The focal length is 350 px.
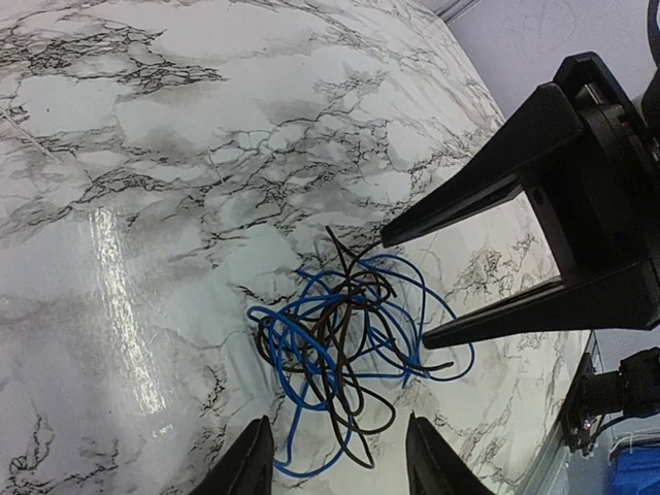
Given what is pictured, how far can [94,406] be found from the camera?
0.335 feet

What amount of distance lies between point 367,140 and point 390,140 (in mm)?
31

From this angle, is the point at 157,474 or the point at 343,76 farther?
the point at 343,76

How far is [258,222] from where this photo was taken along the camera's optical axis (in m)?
0.177

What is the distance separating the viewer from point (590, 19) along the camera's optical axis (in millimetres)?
429

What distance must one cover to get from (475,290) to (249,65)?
25.3cm

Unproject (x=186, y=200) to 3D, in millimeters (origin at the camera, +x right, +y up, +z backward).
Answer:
(-72, 26, -155)

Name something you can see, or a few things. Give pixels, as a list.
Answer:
- cables [345, 351]

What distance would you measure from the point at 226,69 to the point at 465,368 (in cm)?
27.1

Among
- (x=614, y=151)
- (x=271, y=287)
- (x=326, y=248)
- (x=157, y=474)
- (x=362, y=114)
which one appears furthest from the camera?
(x=362, y=114)

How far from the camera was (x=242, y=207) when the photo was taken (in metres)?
0.174

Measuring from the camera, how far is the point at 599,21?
0.418m

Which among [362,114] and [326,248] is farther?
[362,114]

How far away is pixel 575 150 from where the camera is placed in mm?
93

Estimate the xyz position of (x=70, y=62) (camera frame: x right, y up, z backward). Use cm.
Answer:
(-14.5, 10.5, -13.1)

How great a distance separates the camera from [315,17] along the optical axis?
0.287m

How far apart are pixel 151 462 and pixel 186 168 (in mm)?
136

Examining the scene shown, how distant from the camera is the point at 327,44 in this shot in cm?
28.0
